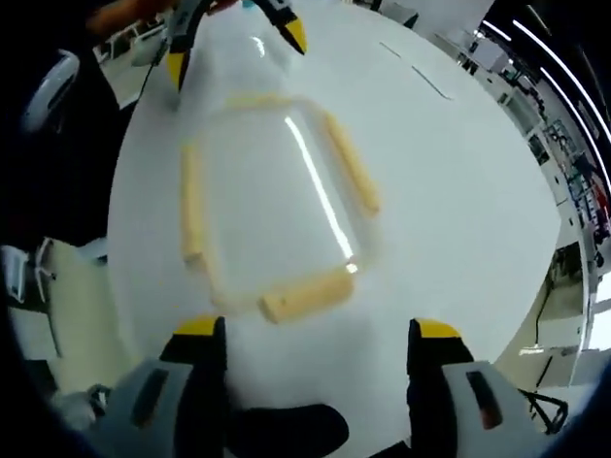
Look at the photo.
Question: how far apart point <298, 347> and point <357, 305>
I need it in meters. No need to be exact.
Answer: Roughly 0.06 m.

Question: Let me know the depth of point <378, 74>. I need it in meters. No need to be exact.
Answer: Around 0.28 m.

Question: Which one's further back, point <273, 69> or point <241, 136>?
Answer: Point <273, 69>.

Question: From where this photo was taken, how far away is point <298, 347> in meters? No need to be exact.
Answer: It's 0.13 m away.

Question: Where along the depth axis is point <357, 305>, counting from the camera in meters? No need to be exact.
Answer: Point <357, 305> sits about 0.15 m away.

